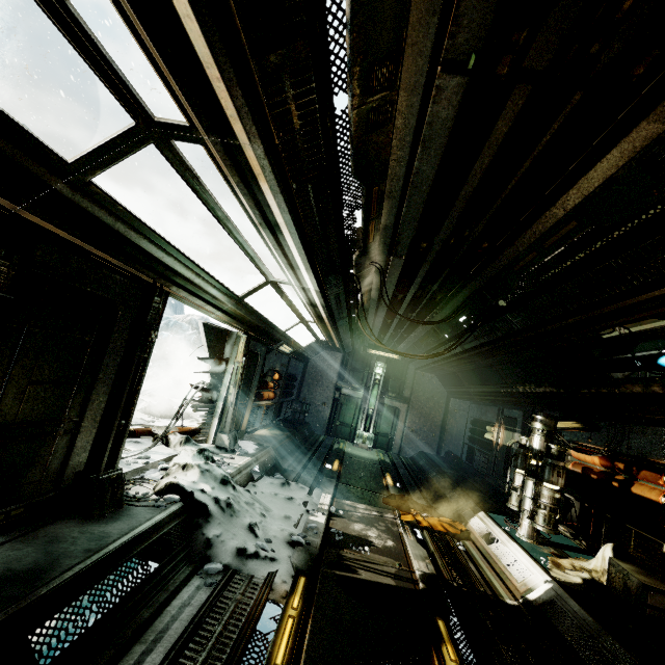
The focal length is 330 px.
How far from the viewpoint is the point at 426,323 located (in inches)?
217

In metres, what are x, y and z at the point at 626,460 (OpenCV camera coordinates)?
(5.71, 2.50, 6.46)

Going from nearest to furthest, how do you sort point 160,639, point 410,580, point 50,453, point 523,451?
point 160,639 → point 50,453 → point 410,580 → point 523,451

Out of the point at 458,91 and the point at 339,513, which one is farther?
the point at 339,513

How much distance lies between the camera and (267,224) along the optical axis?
3.79 metres

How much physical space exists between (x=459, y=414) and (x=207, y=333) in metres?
12.5

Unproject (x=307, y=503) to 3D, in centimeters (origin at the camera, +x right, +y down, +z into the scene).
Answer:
(-52, 347, 674)

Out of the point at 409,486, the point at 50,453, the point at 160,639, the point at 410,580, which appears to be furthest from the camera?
the point at 409,486

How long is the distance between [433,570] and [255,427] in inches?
269

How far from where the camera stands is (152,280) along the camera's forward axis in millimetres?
4191

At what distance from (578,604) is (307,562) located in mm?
3624

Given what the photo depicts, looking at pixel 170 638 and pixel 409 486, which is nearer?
pixel 170 638

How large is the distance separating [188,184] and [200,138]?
0.76 meters

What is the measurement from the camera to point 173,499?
4.47 m

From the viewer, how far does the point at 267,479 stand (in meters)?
7.37

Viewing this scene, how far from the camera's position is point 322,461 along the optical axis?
10539 mm

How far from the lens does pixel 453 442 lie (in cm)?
1544

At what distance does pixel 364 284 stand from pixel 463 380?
7584 millimetres

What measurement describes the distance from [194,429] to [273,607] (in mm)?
4115

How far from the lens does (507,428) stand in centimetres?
1140

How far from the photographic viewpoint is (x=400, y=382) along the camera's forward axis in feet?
52.8

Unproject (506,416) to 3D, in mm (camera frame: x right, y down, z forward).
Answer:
(6118, 2940, 11688)
